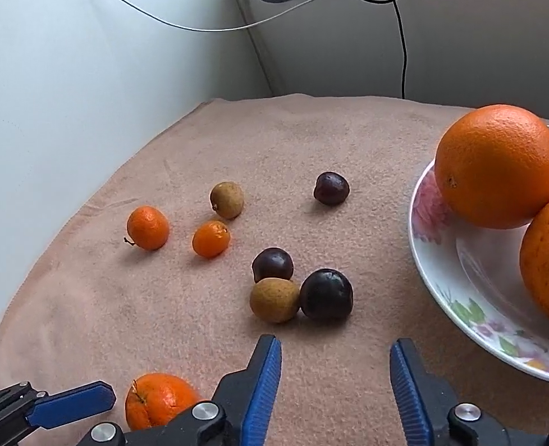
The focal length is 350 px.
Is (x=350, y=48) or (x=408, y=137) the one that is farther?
(x=350, y=48)

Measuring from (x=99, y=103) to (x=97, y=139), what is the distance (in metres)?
0.046

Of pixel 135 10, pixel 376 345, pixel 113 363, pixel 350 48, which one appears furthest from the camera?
pixel 350 48

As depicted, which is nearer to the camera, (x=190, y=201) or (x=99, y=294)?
(x=99, y=294)

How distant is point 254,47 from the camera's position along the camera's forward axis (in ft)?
1.843

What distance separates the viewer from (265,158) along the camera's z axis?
1.058 feet

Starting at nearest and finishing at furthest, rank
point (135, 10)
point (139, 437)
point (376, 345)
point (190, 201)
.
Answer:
point (139, 437), point (376, 345), point (190, 201), point (135, 10)

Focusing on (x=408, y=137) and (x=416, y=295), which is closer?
(x=416, y=295)

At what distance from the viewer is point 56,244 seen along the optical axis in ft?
1.194

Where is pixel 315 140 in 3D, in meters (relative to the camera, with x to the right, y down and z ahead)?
(0.036, -0.076, 0.310)

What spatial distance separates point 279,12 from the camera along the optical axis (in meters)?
0.480

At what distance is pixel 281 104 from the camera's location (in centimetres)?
39.6

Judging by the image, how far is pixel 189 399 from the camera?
5.90 inches

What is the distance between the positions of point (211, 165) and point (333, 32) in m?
0.283

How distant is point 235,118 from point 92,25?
236mm

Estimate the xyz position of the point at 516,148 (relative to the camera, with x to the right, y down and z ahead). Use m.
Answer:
(0.102, -0.036, 0.120)

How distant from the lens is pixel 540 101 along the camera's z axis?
32.1 cm

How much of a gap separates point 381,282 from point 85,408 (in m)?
0.191

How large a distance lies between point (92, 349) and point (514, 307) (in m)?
0.274

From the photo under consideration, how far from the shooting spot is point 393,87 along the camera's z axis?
0.452 m

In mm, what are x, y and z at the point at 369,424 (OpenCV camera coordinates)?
(38, 86, 125)

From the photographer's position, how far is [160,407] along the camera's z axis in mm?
138

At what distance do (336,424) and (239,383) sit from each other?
71 millimetres
